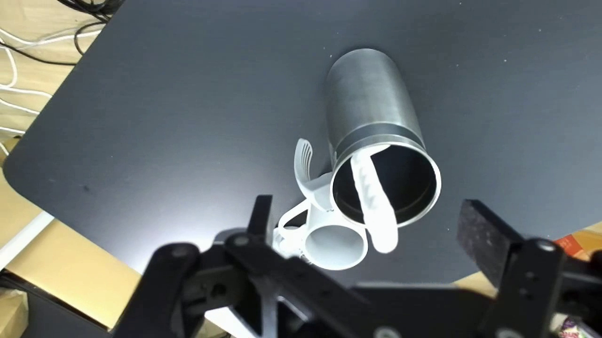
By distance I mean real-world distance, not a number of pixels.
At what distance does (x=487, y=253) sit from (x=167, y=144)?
0.50 meters

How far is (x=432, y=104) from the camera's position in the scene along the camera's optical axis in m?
0.47

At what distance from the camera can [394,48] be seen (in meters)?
0.43

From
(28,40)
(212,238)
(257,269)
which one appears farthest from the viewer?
(28,40)

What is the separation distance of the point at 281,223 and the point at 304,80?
0.21 metres

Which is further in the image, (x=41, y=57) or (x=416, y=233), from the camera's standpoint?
(x=41, y=57)

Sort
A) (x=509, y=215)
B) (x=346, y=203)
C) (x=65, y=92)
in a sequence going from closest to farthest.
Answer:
(x=346, y=203) → (x=65, y=92) → (x=509, y=215)

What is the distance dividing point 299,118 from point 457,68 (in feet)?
0.72

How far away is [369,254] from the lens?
63.8 cm

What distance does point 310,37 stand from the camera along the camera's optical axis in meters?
0.43

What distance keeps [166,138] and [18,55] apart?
4.032ft

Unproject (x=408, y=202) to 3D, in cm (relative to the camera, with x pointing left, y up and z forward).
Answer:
(-9.1, -2.8, 29.9)

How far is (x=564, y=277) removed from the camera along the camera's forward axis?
11.1 centimetres

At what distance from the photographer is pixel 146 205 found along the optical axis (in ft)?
2.01

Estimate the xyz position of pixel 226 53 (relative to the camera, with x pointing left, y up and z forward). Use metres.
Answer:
(0.100, 0.154, 0.455)

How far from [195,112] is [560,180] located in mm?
556

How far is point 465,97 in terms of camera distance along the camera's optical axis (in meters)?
0.46

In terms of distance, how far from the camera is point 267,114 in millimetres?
498

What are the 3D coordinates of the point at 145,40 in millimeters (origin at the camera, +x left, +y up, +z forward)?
(207, 172, 455)

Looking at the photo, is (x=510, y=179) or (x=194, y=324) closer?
(x=194, y=324)

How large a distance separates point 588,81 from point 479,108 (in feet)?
0.43

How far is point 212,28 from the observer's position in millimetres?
439

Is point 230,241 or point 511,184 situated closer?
point 230,241
